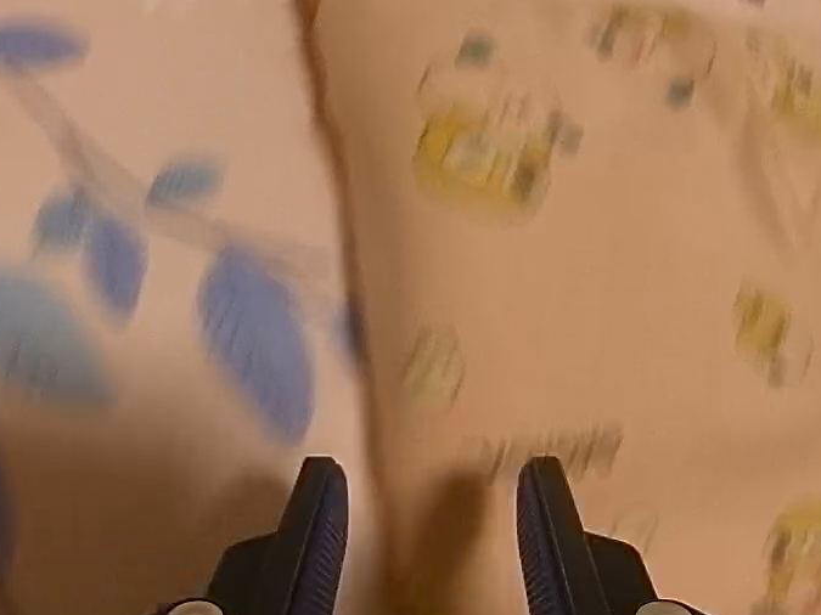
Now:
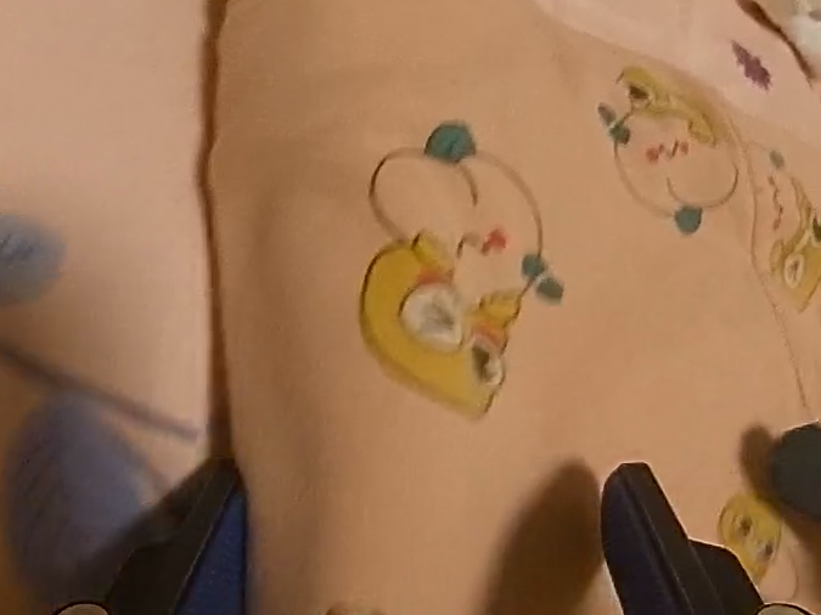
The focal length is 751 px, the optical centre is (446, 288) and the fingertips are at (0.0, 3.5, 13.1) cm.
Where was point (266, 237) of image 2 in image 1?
[369, 158]
